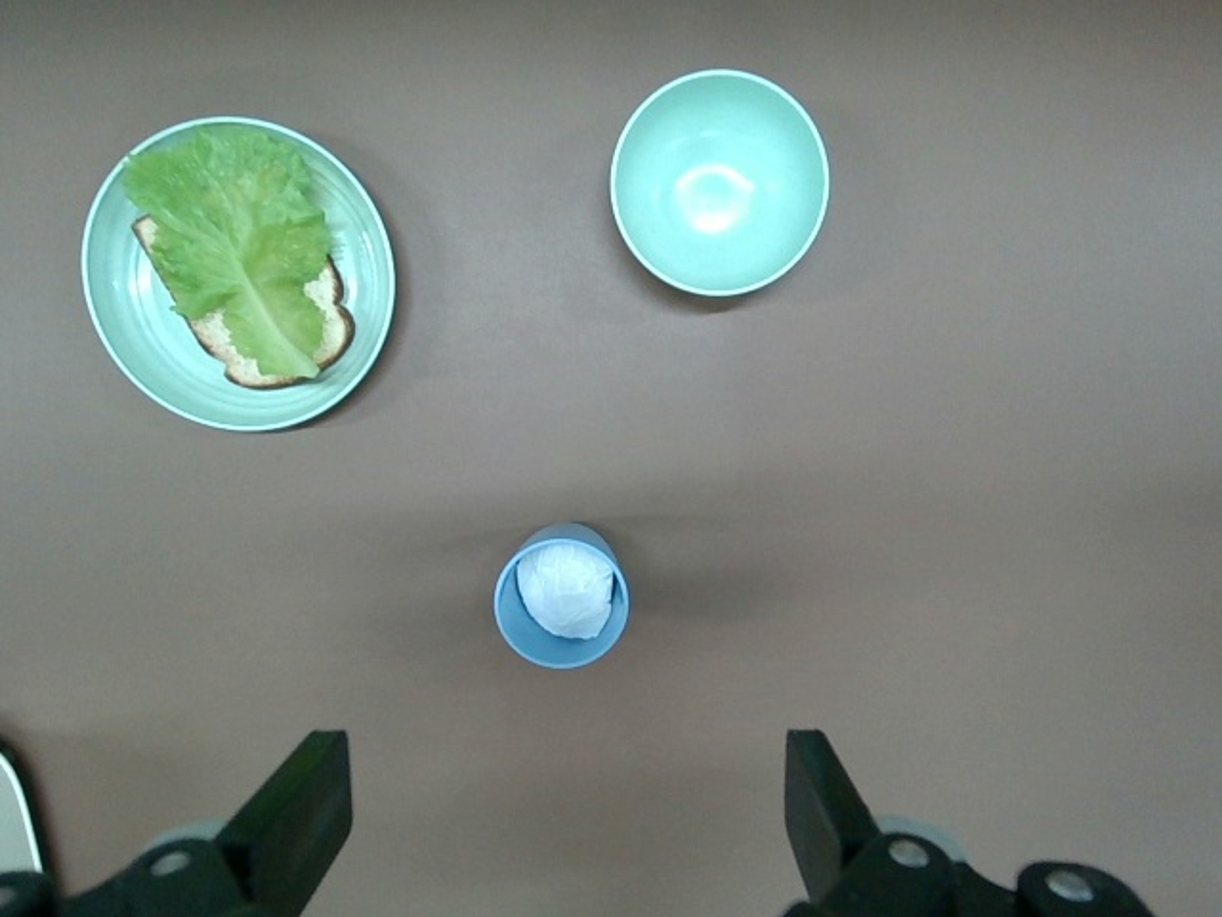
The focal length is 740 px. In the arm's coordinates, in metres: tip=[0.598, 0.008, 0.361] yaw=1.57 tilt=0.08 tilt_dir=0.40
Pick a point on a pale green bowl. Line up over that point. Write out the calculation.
Pale green bowl: at (718, 163)
Spot straight below the gripper: (587, 473)
Offset right in the image ≈ 0.094 m
Offset up in the image ≈ 0.208 m
Image right, in the arm's axes = (cos(yaw), sin(yaw)) = (cos(1.57), sin(1.57)) = (0.001, 1.000)
Image up, in the arm's axes = (-sin(yaw), cos(yaw)) = (-1.000, 0.001)
Move = offset right · image right + offset up · image up = 0.094 · (0.001, 1.000) + 0.208 · (-1.000, 0.001) = (-0.208, 0.094) m
Target = tip + move = (0.598, 0.008) + (-0.208, 0.094) = (0.390, 0.102) m
Distance to move = √((-0.208)² + 0.094²) = 0.228 m
Lined up already (within 0.02 m)? 0.228 ≥ 0.02, so no
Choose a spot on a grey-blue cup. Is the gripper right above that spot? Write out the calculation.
Grey-blue cup: at (548, 650)
Spot straight below the gripper: (587, 473)
Offset right in the image ≈ -0.026 m
Offset up in the image ≈ -0.097 m
Image right, in the arm's axes = (cos(yaw), sin(yaw)) = (cos(1.57), sin(1.57)) = (0.001, 1.000)
Image up, in the arm's axes = (-sin(yaw), cos(yaw)) = (-1.000, 0.001)
Move = offset right · image right + offset up · image up = -0.026 · (0.001, 1.000) + (-0.097) · (-1.000, 0.001) = (0.097, -0.026) m
Target = tip + move = (0.598, 0.008) + (0.097, -0.026) = (0.695, -0.018) m
Distance to move = √(0.097² + (-0.026)²) = 0.100 m
Lined up (within 0.02 m)? 0.100 ≥ 0.02, so no
